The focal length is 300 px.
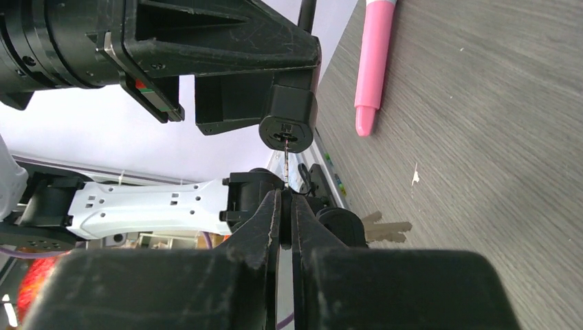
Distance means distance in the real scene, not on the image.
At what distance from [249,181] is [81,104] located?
43.4 centimetres

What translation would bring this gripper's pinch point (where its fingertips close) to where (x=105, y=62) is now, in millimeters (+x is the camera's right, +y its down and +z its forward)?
(-100, -73, 12)

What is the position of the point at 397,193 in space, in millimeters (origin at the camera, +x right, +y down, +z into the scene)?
(113, 30, 323)

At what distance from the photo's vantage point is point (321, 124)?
1.740 ft

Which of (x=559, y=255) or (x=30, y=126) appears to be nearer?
(x=559, y=255)

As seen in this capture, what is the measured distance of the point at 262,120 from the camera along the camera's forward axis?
14.1 cm

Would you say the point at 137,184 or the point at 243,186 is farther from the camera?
the point at 137,184

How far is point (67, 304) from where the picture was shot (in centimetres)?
3.0

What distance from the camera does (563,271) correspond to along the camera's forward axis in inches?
7.03

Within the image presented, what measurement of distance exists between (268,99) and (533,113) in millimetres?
197

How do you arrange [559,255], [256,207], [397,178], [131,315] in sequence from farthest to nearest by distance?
[256,207] → [397,178] → [559,255] → [131,315]

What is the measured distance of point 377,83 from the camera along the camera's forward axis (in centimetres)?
36.6

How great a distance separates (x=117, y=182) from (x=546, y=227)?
743 millimetres

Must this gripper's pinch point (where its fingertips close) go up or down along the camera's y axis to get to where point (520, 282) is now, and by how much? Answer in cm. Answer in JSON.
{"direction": "down", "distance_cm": 6.1}

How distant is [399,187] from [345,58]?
26.6cm

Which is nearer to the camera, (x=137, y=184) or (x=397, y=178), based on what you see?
(x=397, y=178)

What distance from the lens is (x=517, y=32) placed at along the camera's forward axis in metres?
0.23

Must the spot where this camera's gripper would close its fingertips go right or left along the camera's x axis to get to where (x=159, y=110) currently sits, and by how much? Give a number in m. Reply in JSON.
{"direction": "left", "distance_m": 0.075}

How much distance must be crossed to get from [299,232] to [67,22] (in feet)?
0.52

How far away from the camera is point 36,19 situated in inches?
5.85

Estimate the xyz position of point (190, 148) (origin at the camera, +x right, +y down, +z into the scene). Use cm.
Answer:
(-23.9, -4.2, 68.7)

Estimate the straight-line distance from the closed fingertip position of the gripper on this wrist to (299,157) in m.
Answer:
0.44

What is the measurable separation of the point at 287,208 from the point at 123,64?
0.329 feet

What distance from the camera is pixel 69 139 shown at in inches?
24.34

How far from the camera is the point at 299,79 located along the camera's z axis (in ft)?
0.45

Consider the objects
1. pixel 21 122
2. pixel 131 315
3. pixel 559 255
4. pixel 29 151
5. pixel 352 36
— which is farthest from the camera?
pixel 29 151

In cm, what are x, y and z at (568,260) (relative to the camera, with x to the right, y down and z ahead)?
(16.6, 5.7, 17.7)
